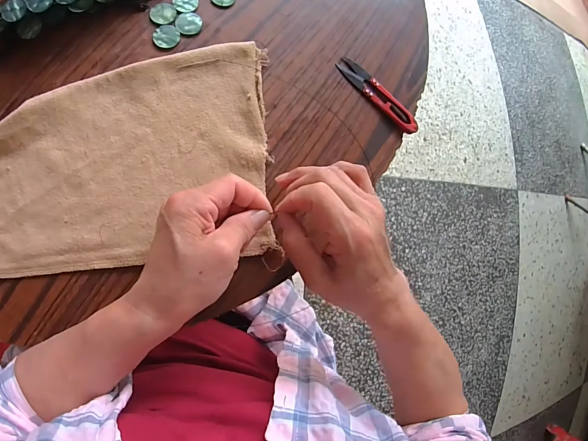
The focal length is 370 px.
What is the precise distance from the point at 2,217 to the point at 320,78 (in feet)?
1.04

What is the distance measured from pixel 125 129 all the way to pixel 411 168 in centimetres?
107.9

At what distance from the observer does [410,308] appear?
0.28 meters

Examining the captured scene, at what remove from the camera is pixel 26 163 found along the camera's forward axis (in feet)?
0.81

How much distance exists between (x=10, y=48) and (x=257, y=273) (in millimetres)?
314

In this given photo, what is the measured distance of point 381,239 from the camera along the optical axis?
0.817 feet

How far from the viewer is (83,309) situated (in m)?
0.26

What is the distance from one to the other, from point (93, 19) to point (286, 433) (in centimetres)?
39.3

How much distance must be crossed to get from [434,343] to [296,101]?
0.818 feet

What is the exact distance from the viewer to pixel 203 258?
216mm

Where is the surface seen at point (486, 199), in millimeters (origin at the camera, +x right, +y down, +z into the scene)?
(769, -63, 1319)

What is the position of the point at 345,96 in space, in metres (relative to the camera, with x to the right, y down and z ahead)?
(0.055, -0.118, 0.349)

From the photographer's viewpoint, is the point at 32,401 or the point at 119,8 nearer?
the point at 32,401

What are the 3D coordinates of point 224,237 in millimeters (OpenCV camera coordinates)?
(-43, 10, 229)

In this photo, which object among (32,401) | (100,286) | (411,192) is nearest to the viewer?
(32,401)

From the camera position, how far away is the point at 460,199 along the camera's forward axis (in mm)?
1274

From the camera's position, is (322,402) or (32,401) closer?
(32,401)

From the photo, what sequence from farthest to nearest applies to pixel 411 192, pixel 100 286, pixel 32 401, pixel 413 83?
pixel 411 192
pixel 413 83
pixel 100 286
pixel 32 401

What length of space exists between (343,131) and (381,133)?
0.154 ft

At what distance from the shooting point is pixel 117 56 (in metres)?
0.28

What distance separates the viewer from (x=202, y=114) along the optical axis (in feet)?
0.98

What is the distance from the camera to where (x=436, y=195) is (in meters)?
1.24

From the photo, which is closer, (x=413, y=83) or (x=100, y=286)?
(x=100, y=286)
